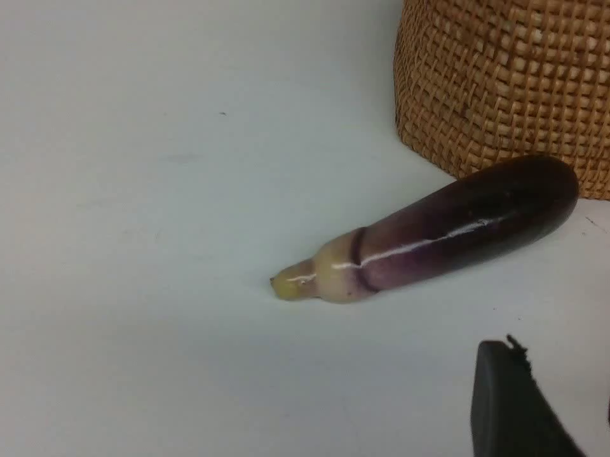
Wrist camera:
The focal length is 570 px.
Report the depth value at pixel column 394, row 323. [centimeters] Roughly 25.1 centimeters from the viewpoint.
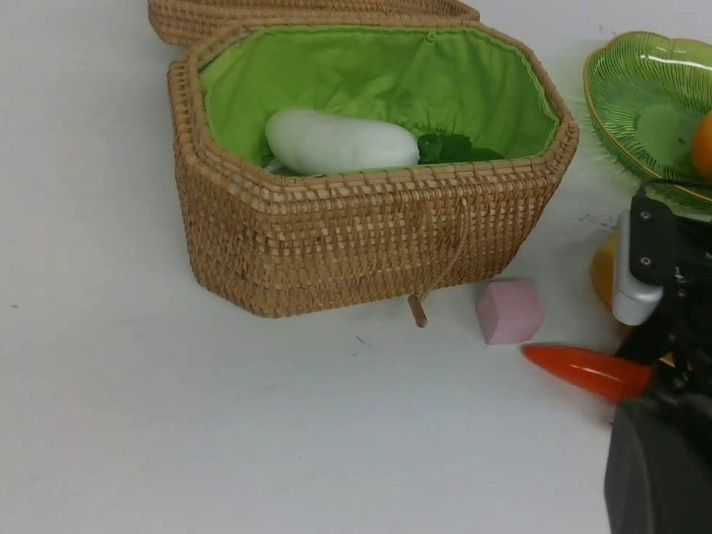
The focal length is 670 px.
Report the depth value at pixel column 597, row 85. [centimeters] Roughly 68.7 centimeters from the viewpoint.
